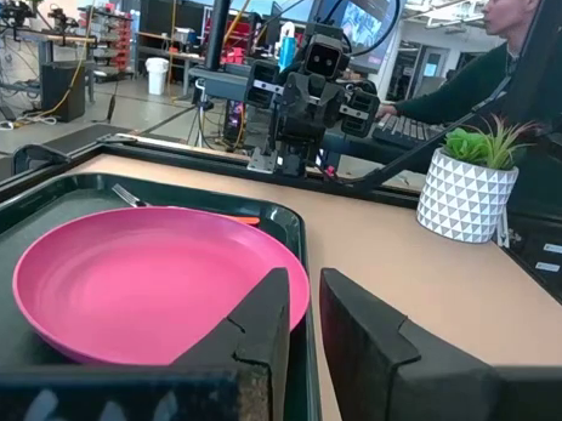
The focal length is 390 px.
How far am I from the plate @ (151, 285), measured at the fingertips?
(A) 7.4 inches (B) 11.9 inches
(B)
